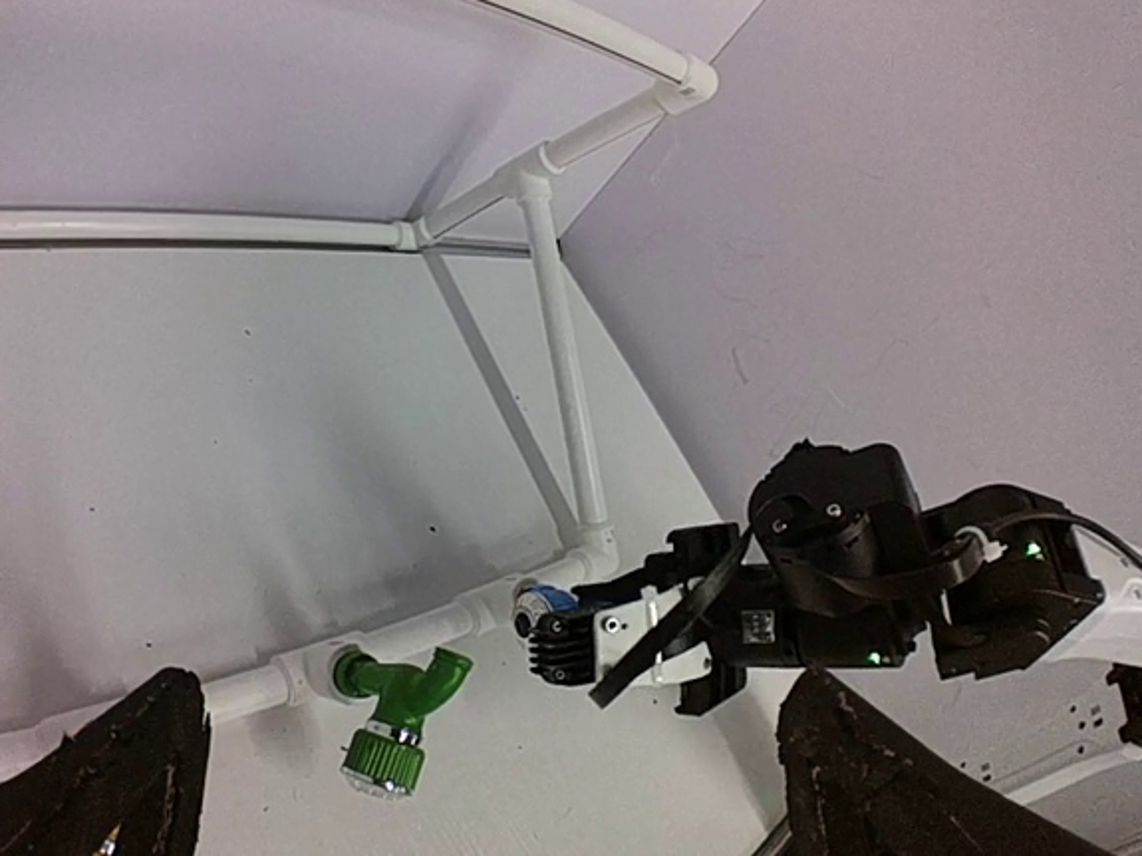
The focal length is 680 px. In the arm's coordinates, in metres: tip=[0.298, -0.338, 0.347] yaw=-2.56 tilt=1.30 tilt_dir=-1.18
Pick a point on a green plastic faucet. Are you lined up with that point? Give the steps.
Green plastic faucet: at (386, 755)
Going straight down, the gripper lands at: (163, 818)
Gap right in the image: about 0.081 m
Gap up in the image: about 0.044 m
Image right, in the arm's axes = (cos(yaw), sin(yaw)) = (cos(-2.56), sin(-2.56)) = (-0.836, -0.549)
Image up, in the arm's axes = (-sin(yaw), cos(yaw)) = (0.549, -0.836)
Move = gap right * image right + gap up * image up = 0.081 * (-0.836, -0.549) + 0.044 * (0.549, -0.836) = (-0.044, -0.081) m
Goal = tip + move = (0.298, -0.338) + (-0.044, -0.081) = (0.254, -0.419) m
Length of the move = sqrt((-0.044)^2 + (-0.081)^2) = 0.092 m
Lined up (within 0.02 m)? 0.092 >= 0.02, so no
